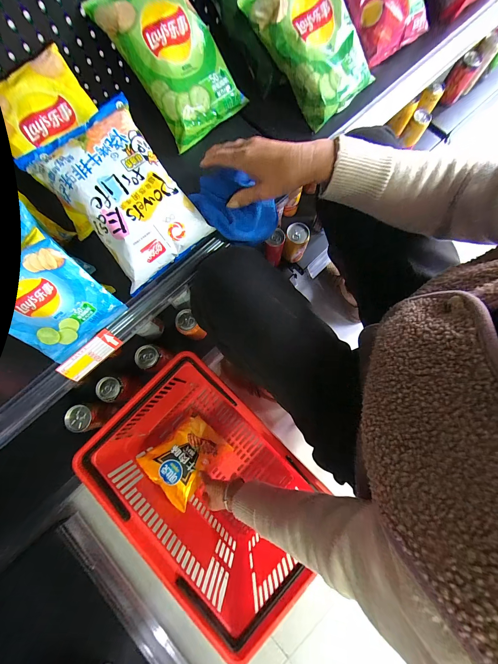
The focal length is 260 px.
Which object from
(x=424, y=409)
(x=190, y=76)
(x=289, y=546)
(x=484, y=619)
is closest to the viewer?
(x=484, y=619)

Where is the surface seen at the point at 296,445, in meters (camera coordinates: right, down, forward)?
(0.125, 0.302, 0.688)

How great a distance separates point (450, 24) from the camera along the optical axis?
52.6 cm

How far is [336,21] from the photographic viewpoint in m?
0.420

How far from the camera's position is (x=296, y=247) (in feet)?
2.314

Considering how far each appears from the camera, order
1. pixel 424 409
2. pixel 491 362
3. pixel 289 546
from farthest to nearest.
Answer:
pixel 289 546 → pixel 424 409 → pixel 491 362

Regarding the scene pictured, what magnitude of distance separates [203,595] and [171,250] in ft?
2.062

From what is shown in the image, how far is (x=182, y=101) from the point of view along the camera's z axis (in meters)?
0.419

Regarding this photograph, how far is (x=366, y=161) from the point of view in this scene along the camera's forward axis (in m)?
0.325

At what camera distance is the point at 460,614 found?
0.423 feet

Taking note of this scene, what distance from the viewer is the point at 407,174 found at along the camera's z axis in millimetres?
328

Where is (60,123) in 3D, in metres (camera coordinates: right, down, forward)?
(-0.280, -0.310, 0.384)

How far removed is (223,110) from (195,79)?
0.194ft

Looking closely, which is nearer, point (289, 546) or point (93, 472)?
point (289, 546)

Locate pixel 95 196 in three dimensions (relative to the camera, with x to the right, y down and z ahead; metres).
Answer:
(-0.207, -0.183, 0.349)

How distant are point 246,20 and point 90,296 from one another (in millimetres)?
500

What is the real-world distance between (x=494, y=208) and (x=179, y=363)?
55.2cm

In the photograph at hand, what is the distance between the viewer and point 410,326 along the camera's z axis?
24.3cm

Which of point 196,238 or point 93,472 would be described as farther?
point 93,472

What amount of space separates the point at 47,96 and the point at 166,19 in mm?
212

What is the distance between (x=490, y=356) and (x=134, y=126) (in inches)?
19.11

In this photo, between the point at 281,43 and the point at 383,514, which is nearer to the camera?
the point at 383,514

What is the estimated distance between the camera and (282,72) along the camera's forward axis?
445 mm
